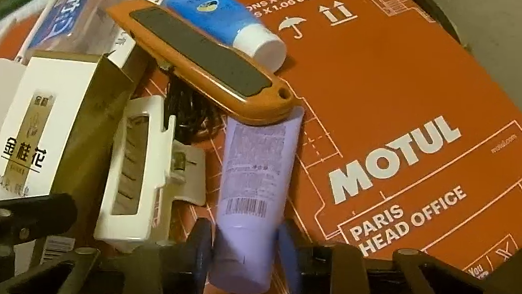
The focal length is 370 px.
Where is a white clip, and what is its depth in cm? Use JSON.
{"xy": [154, 171], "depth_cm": 18.4}
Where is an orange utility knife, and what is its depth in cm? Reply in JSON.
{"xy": [222, 72], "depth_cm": 20.6}
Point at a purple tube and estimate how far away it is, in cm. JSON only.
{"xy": [258, 155], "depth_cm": 19.0}
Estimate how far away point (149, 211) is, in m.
0.173
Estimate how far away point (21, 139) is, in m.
0.171
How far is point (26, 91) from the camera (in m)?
0.182
